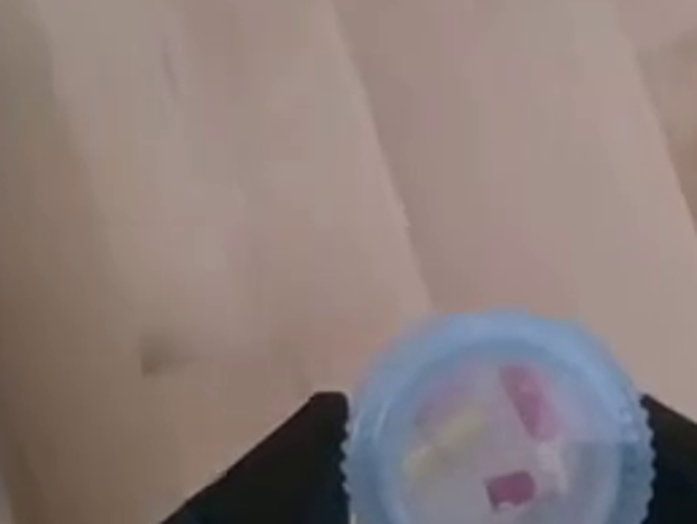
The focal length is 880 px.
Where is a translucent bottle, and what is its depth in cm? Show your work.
Pixel: (498, 465)
Edge pixels: (347, 465), (652, 465)
Apparent size = 652 − 347 = 305 px
True size ≈ 3.1 cm
Depth = focal length × true size ÷ apparent size = 880 × 3.1 ÷ 305 = 8.9 cm
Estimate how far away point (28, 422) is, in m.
0.278
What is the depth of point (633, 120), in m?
0.298
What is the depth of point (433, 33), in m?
0.294
